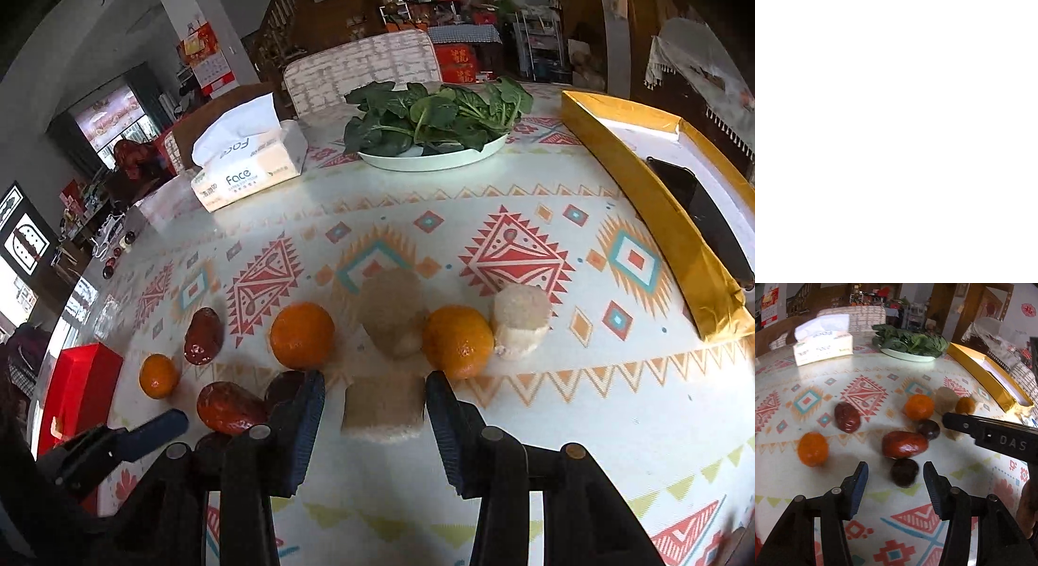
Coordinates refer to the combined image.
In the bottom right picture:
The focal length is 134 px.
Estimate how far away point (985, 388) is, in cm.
28.6
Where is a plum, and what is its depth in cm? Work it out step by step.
Location: (904, 472)
Edge pixels: (891, 466), (916, 478)
Span in pixels = √((916 - 891)² + (478 - 466)²) = 28 px
Physical span ≈ 2.5 cm
Distance from the camera = focal length · physical span / span in pixels = 134 · 2.5 / 28 = 12.0 cm
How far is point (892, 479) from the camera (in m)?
0.12
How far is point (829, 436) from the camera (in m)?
0.14
